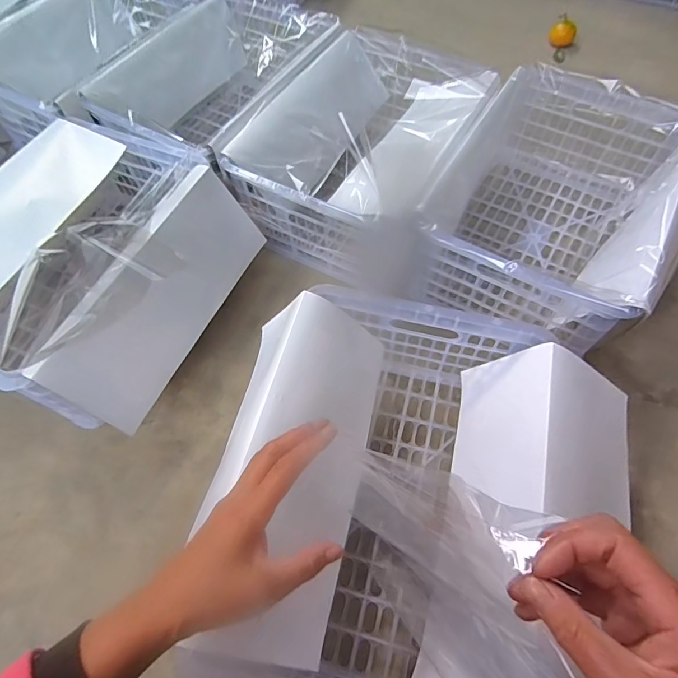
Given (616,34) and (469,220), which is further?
(616,34)

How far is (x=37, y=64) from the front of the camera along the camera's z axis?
3.112 ft

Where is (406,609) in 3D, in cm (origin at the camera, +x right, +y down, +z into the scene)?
(7.7, 31.0, 51.0)

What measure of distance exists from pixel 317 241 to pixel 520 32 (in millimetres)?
929

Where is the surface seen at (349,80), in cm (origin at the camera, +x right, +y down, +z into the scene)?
(1.9, -48.0, 82.9)

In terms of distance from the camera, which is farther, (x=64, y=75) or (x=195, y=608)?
(x=64, y=75)

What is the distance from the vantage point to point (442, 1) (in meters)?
1.271

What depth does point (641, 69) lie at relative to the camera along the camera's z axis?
1.061 meters

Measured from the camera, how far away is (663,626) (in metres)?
0.200

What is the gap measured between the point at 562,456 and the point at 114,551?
1.846 ft

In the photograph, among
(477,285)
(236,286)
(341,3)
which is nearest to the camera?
(477,285)

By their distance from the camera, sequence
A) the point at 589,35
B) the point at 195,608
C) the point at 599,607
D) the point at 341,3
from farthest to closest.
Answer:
the point at 341,3
the point at 589,35
the point at 195,608
the point at 599,607

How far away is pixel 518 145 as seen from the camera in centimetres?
86.9

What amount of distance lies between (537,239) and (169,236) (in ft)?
1.969

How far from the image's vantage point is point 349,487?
512 mm

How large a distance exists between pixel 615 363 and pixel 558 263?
0.609 ft

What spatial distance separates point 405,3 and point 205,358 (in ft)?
3.985

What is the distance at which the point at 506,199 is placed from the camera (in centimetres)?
82.8

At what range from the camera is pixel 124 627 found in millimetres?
279

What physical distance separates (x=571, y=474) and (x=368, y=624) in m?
0.283

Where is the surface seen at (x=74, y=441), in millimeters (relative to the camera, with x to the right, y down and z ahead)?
(-393, 152, 664)

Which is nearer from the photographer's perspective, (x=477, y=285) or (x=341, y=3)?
(x=477, y=285)

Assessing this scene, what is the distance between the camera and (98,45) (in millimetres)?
1018
